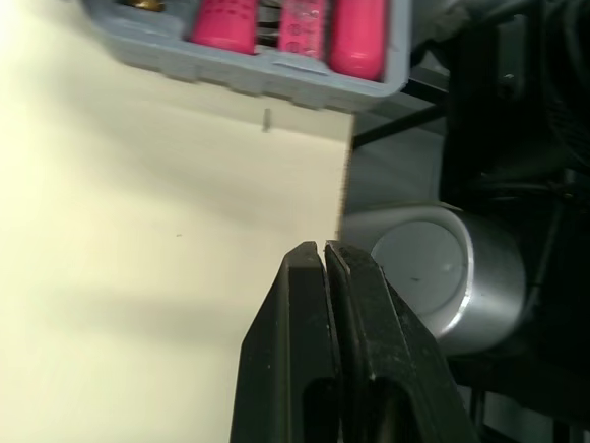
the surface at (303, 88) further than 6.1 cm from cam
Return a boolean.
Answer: true
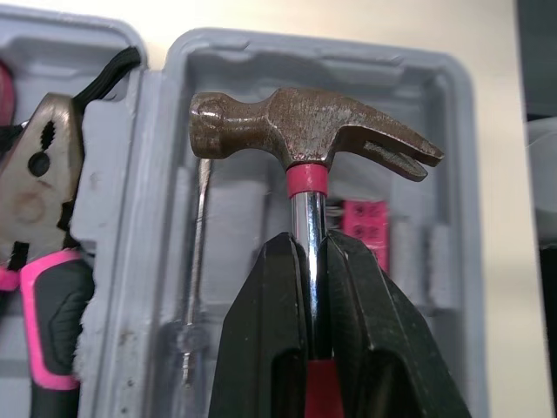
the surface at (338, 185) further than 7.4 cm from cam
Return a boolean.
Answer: true
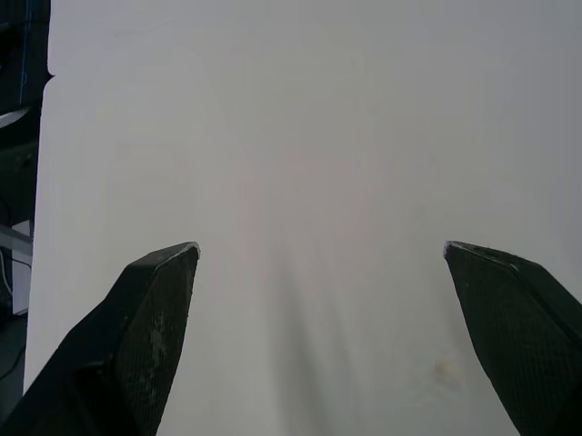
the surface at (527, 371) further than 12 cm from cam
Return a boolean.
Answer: false
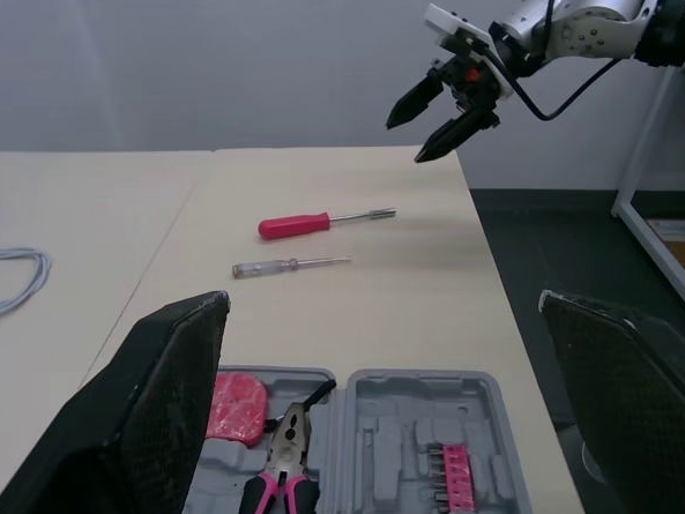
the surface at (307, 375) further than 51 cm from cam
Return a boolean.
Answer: false
